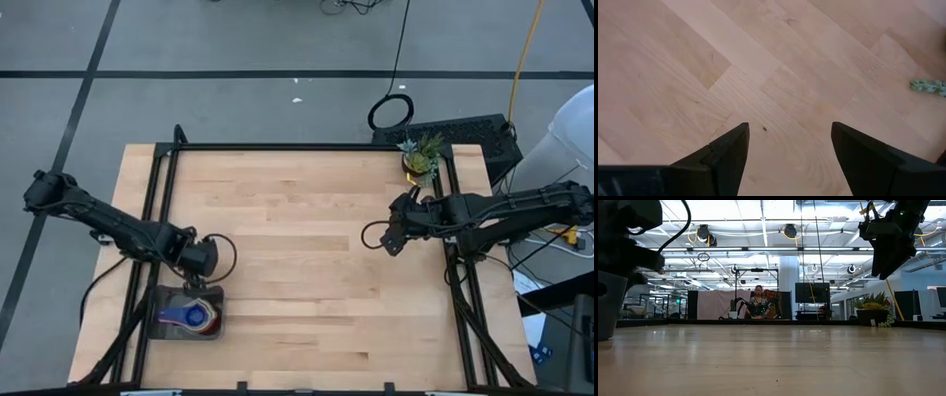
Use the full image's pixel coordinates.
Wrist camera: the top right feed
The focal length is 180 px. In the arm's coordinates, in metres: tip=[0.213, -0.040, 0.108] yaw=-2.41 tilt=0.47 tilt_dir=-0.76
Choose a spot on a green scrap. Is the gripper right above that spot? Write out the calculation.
Green scrap: pixel (927, 86)
Where the gripper would land: (784, 123)
Error right in the image ≈ 0.187 m
Error up in the image ≈ 0.048 m
Image right, in the arm's axes = (cos(yaw), sin(yaw)) = (cos(-2.41), sin(-2.41)) = (-0.744, -0.668)
Image up, in the arm's axes = (-sin(yaw), cos(yaw)) = (0.668, -0.744)
Move = error right × image right + error up × image up = 0.187 × (-0.744, -0.668) + 0.048 × (0.668, -0.744) = (-0.107, -0.161) m
New position = tip + move = (0.213, -0.040) + (-0.107, -0.161) = (0.106, -0.201) m
Length of the move = √((-0.107)² + (-0.161)²) = 0.193 m
Lined up (within 0.02 m)? 0.193 ≥ 0.02, so no
